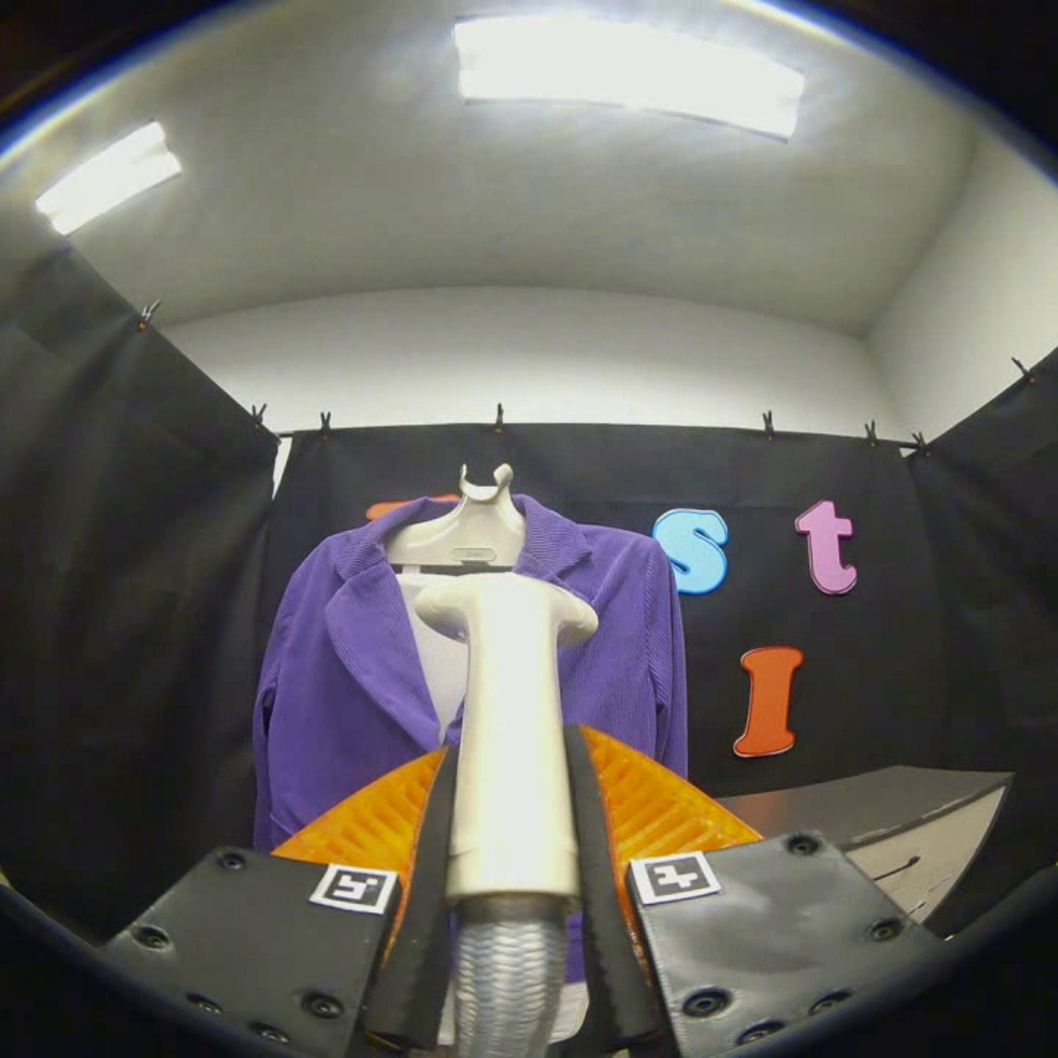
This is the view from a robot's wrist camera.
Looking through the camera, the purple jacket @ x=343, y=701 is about 16.9 in away.
